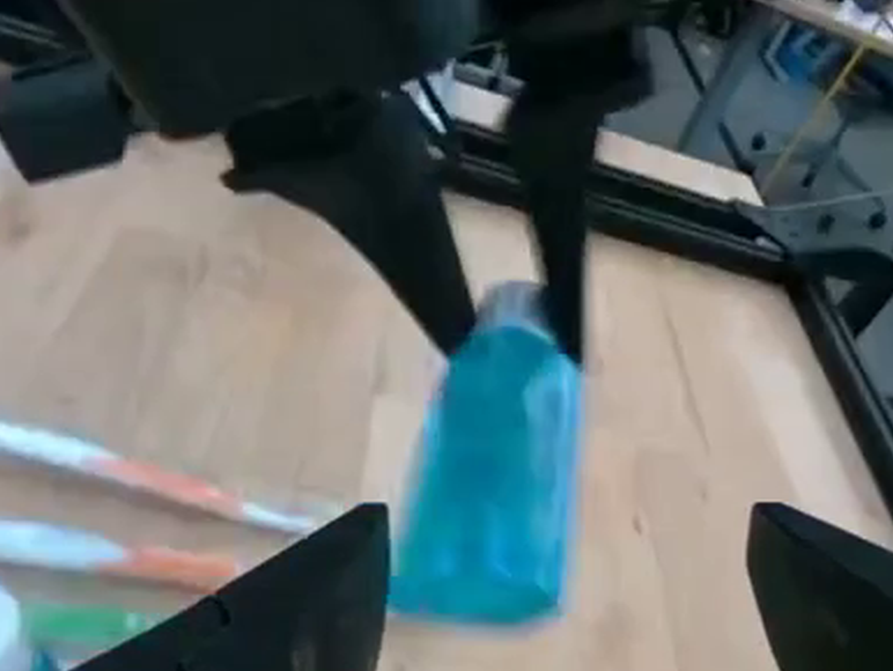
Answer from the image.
the toothbrush near [21, 443] z distance from camera (cm): 28
forward reach from the jaw tips to the blue bottle (cm): 3
L/R of the blue bottle w.r.t. gripper: left
